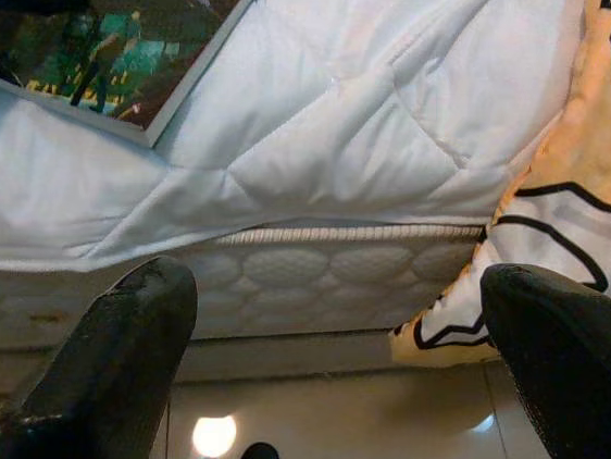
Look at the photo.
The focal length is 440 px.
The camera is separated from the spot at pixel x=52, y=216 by 10.1 inches.
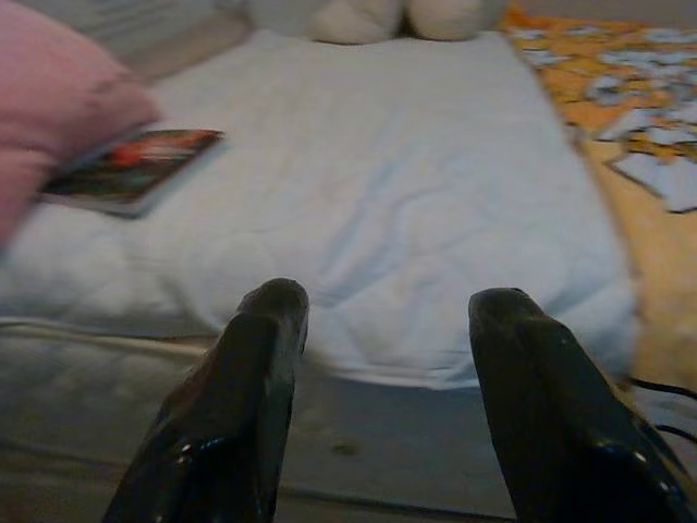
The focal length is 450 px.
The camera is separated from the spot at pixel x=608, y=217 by 17.1 inches.
